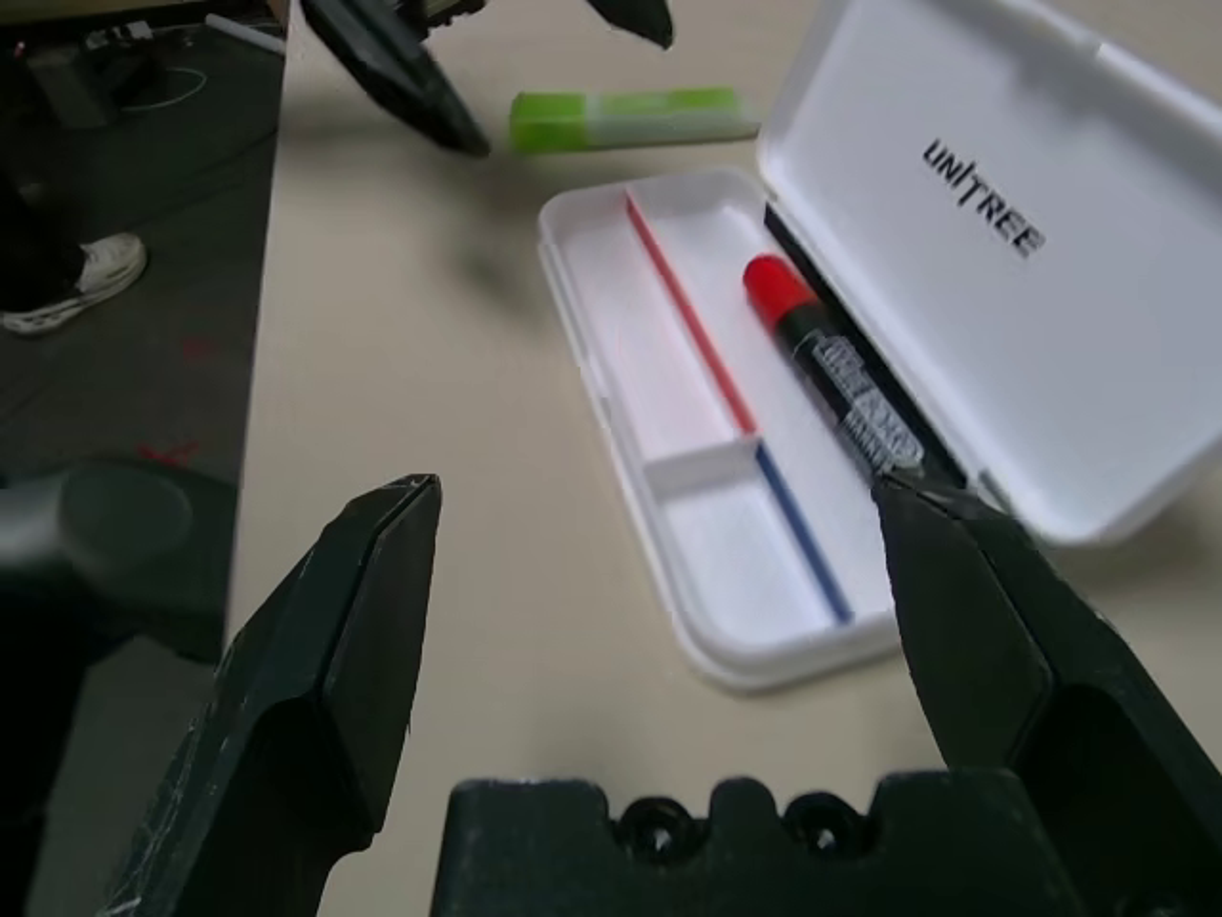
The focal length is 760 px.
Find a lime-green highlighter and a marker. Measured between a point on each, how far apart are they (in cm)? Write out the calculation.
Lime-green highlighter: pixel (548, 123), depth ≈ 33.1 cm
Marker: pixel (825, 358), depth ≈ 22.4 cm
Offset in the image plane ≈ 14.9 cm
Depth offset = 33.1 - 22.4 = 10.7 cm
Total distance = √(offset in the image plane² + depth offset²) = √(14.9² + 10.7²) = 18.3 cm
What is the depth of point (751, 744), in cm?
17.1
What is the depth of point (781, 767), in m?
0.167
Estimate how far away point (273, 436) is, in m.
0.232
